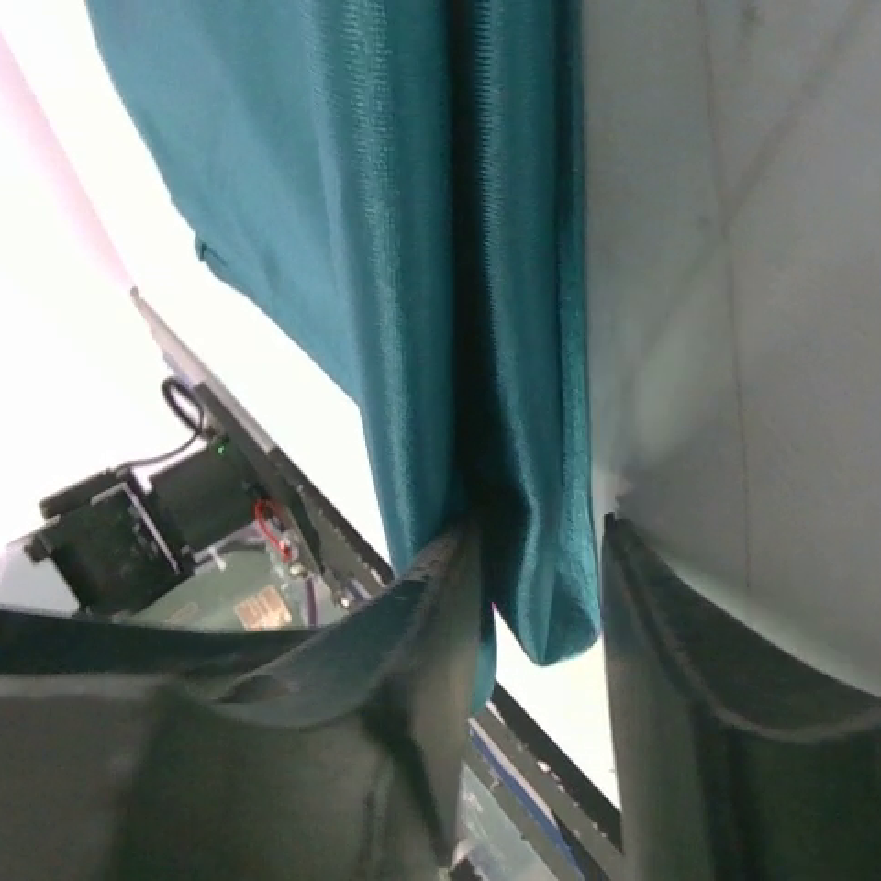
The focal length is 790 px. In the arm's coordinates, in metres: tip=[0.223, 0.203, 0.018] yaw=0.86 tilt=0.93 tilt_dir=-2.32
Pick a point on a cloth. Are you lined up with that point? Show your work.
Cloth: at (360, 127)
Going straight down, the gripper lands at: (539, 530)
Offset right in the image ~ -0.024 m
Offset up in the image ~ 0.073 m
Image right, in the arm's axes = (cos(yaw), sin(yaw)) = (cos(0.86), sin(0.86)) = (0.652, 0.758)
Image up, in the arm's axes = (-sin(yaw), cos(yaw)) = (-0.758, 0.652)
Move = offset right * image right + offset up * image up = -0.024 * (0.652, 0.758) + 0.073 * (-0.758, 0.652) = (-0.071, 0.029) m
Target = tip + move = (0.223, 0.203) + (-0.071, 0.029) = (0.152, 0.232) m
Length of the move = sqrt((-0.071)**2 + 0.029**2) = 0.077 m
Lined up (within 0.02 m)? 0.077 >= 0.02, so no
